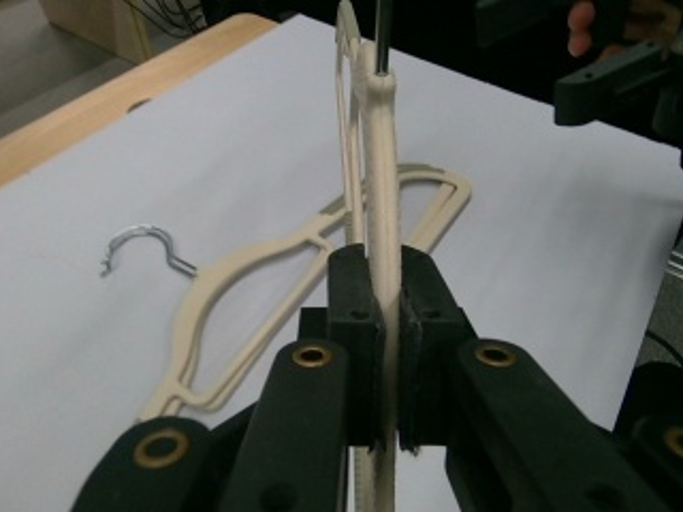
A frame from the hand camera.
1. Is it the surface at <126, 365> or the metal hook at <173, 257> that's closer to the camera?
Between the surface at <126, 365> and the metal hook at <173, 257>, the one that comes first in depth is the surface at <126, 365>.
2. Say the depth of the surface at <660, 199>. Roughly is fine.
Relative to the camera, the surface at <660, 199> sits at a depth of 0.42 meters.
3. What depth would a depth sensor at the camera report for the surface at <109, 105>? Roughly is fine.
The surface at <109, 105> sits 0.51 meters from the camera.
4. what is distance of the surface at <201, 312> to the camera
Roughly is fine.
The distance from the camera to the surface at <201, 312> is 0.32 meters.
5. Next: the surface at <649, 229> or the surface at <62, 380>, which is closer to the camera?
Of the surface at <649, 229> and the surface at <62, 380>, the camera is closer to the surface at <62, 380>.
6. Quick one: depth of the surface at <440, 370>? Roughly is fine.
The surface at <440, 370> lies at roughly 0.08 meters from the camera.
